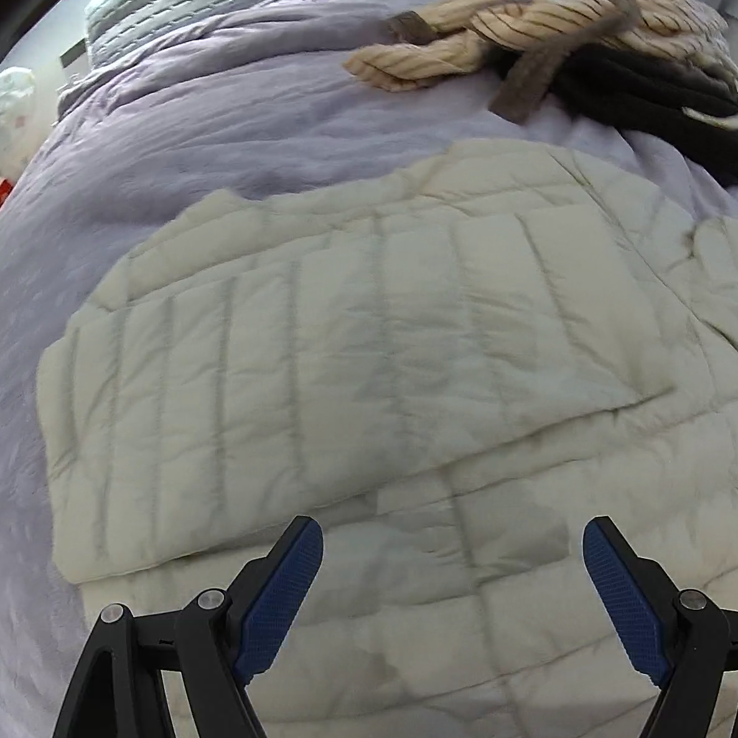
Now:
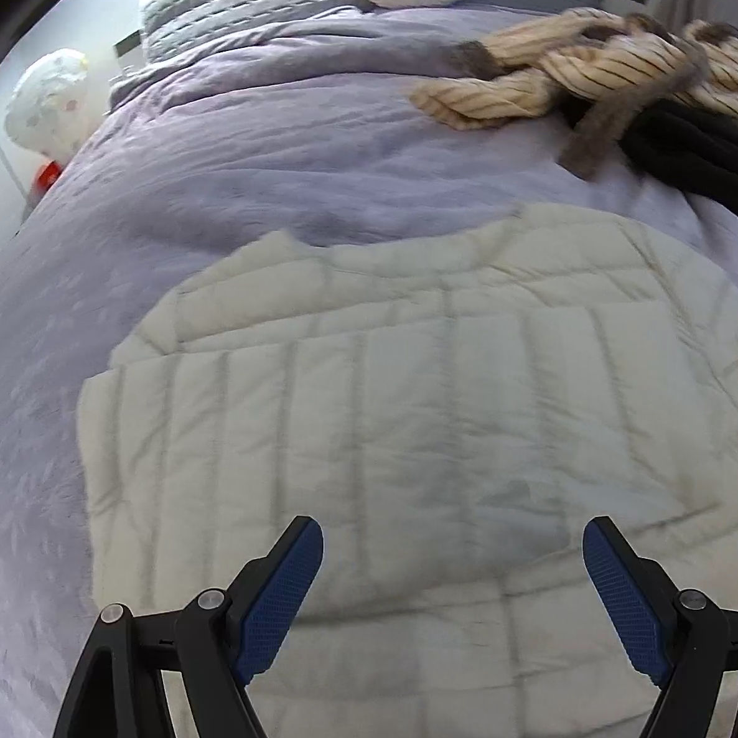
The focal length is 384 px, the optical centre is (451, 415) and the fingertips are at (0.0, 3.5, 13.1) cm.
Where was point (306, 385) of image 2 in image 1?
[245, 310]
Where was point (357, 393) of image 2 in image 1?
[292, 309]
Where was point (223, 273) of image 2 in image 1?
[169, 233]
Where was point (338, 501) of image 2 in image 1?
[276, 409]
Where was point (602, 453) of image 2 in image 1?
[539, 339]
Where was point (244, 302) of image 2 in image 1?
[188, 253]
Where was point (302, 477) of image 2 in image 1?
[241, 393]
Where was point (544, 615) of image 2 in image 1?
[497, 510]
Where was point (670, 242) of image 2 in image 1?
[602, 164]
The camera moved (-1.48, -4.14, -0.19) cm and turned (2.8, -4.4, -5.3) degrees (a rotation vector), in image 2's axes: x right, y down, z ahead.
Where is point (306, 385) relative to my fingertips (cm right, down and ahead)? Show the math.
Same point in image 1: (245, 310)
Lens distortion: too large to triangulate
Depth ~ 19.6 cm
Right of the camera ~ -7.8 cm
Down from the camera ~ -1.6 cm
From the fingertips = (right, down, depth) - fingertips = (-7.8, -1.6, 19.6) - (0.0, 3.5, 13.1) = (-7.8, -5.1, 6.5) cm
Would the fingertips close on that exact spot? no
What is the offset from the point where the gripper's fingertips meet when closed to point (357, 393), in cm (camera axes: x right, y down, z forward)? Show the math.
Same point in image 1: (292, 309)
Lens distortion: too large to triangulate
Depth ~ 19.3 cm
Right of the camera ~ -4.9 cm
Down from the camera ~ -1.1 cm
From the fingertips = (right, down, depth) - fingertips = (-4.9, -1.1, 19.3) - (0.0, 3.5, 13.1) = (-4.9, -4.6, 6.2) cm
Would the fingertips close on that exact spot? no
